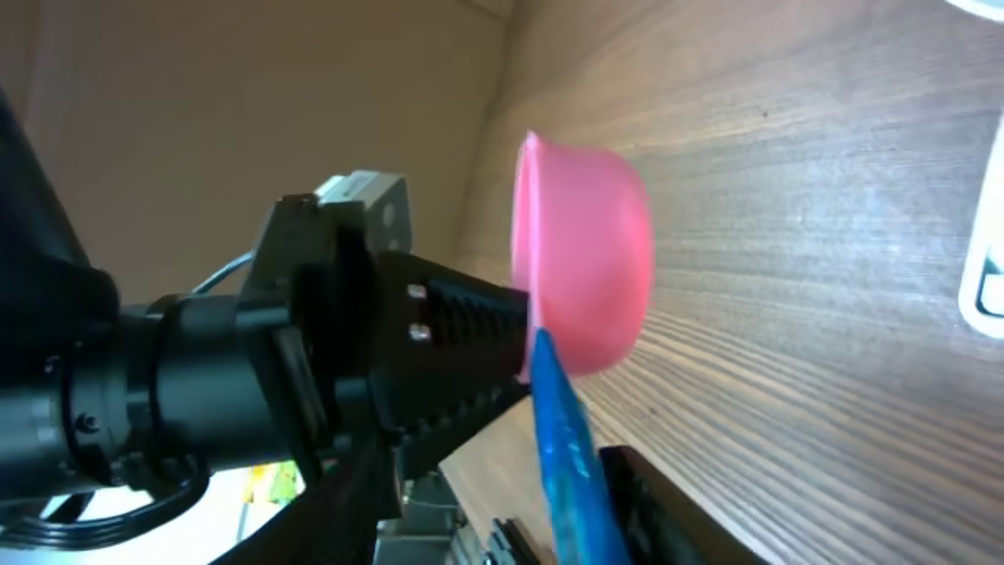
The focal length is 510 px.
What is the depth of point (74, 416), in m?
0.136
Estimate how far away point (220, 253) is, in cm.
74.0
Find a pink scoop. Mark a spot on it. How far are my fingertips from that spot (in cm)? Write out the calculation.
Where the fingertips would meet: pixel (495, 468), depth ≈ 9.5 cm
Pink scoop: pixel (581, 211), depth ≈ 13.2 cm
Forward = object depth - fingertip depth = 13.2 - 9.5 = 3.7 cm
Right of the fingertips ≈ 2.2 cm
Down from the fingertips ≈ -5.3 cm
Total distance = sqrt(forward^2 + right^2 + down^2) = sqrt(3.7^2 + 2.2^2 + (-5.3)^2) = 6.8 cm
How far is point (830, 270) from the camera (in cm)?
24.9
